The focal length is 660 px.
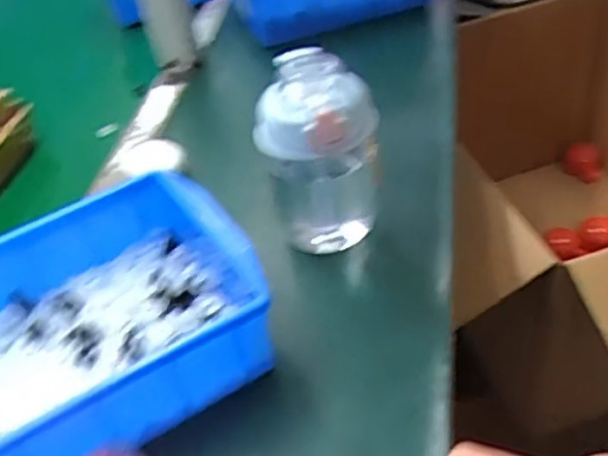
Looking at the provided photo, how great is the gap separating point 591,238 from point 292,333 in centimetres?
70.9

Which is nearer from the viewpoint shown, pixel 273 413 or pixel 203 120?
pixel 273 413

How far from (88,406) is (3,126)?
0.40m

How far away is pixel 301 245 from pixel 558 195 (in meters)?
0.74

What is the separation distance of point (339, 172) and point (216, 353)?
17.7 centimetres

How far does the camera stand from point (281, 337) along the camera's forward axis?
47.6cm

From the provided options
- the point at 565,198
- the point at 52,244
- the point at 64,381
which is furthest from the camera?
the point at 565,198

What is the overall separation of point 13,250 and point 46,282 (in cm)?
3.6

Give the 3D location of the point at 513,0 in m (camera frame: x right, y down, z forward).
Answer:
(0.340, -0.370, 1.071)

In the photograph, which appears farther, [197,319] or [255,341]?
[197,319]

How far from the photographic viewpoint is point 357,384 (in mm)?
455

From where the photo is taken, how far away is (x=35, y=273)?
513mm

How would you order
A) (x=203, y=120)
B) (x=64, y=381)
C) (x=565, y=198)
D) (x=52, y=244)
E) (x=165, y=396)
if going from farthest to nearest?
(x=565, y=198)
(x=203, y=120)
(x=52, y=244)
(x=64, y=381)
(x=165, y=396)

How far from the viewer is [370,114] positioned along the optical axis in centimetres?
48.0

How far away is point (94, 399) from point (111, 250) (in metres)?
0.18

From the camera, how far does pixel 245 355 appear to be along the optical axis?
430 mm

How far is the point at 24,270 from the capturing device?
510 mm

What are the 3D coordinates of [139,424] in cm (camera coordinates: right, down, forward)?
(-10.2, 12.1, 40.7)

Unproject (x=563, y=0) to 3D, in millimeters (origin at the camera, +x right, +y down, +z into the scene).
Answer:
(395, -346, 1001)

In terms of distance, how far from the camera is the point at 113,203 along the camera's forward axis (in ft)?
1.69

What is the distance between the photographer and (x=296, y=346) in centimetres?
47.2

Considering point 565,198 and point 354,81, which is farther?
point 565,198

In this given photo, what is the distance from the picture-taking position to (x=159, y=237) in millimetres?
534
